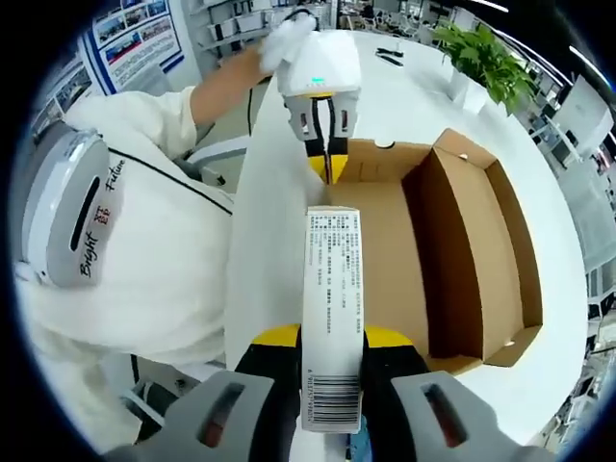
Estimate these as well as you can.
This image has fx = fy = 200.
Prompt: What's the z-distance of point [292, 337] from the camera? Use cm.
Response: 8.6 cm

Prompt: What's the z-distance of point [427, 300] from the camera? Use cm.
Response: 25.1 cm

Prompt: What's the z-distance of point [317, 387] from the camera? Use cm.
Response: 7.3 cm

